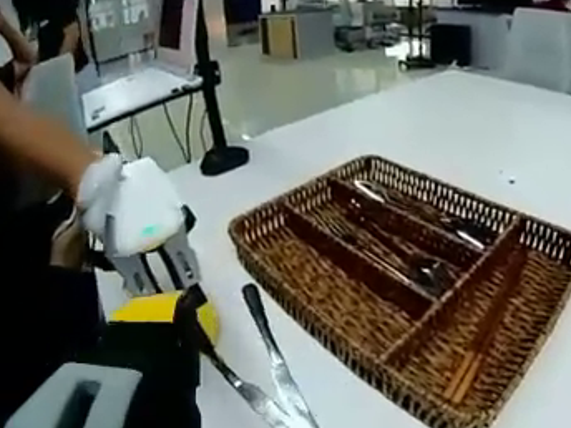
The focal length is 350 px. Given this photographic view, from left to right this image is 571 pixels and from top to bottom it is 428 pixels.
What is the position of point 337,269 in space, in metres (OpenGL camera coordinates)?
(0.058, -0.065, -0.404)

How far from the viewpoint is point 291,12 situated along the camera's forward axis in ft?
14.85

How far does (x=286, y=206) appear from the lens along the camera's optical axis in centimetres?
46.0

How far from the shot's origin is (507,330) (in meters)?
0.28

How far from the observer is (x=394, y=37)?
479.3 cm

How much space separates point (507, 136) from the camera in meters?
0.60

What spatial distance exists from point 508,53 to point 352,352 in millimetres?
1131

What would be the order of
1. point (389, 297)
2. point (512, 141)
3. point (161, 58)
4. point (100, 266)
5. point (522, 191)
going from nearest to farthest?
point (100, 266)
point (389, 297)
point (522, 191)
point (512, 141)
point (161, 58)

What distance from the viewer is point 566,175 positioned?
17.78 inches

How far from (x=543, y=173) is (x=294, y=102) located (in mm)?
3156

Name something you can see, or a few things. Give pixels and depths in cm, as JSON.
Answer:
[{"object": "wicker tray", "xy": [336, 277], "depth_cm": 39.5}]

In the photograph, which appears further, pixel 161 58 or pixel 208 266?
pixel 161 58

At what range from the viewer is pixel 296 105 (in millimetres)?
3344

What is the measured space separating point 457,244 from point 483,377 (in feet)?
0.51

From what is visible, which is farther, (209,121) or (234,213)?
(209,121)

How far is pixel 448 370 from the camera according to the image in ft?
0.88

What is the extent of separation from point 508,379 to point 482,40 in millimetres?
4662

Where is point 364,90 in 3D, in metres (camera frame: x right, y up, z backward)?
(0.801, 1.294, -3.449)
